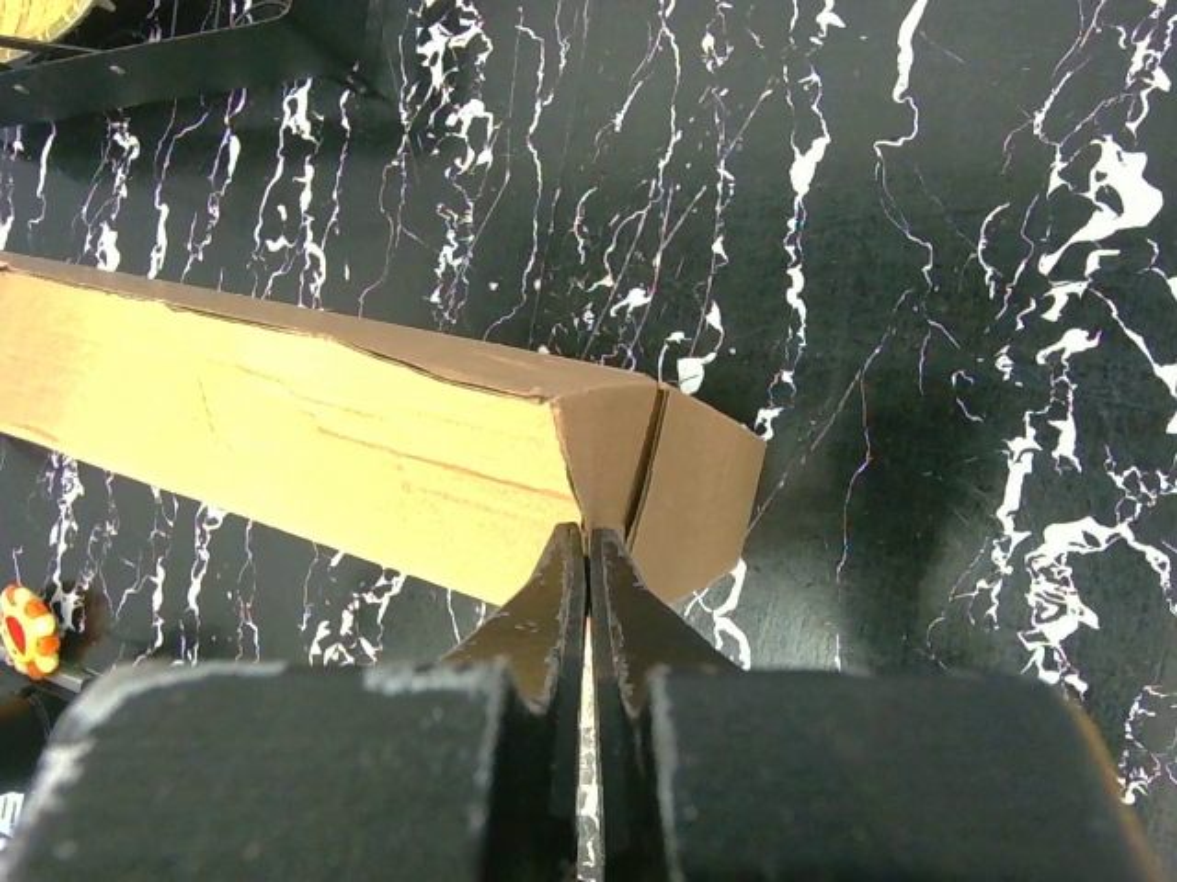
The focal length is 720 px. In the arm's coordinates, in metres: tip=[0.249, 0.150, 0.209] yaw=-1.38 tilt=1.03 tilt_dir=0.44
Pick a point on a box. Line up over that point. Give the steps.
Box: at (431, 454)
Going straight down, the gripper lands at: (758, 532)
Error right in the image ~ -0.042 m
Error up in the image ~ 0.020 m
Image right, in the arm's axes = (cos(yaw), sin(yaw)) = (cos(-1.38), sin(-1.38)) = (0.190, -0.982)
Image up, in the arm's axes = (-sin(yaw), cos(yaw)) = (0.982, 0.190)
Move = error right * image right + error up * image up = -0.042 * (0.190, -0.982) + 0.020 * (0.982, 0.190) = (0.012, 0.045) m
New position = tip + move = (0.249, 0.150) + (0.012, 0.045) = (0.261, 0.195) m
Distance to move = sqrt(0.012**2 + 0.045**2) = 0.047 m
Lined up before moving (within 0.02 m)? 0.047 >= 0.02, so no
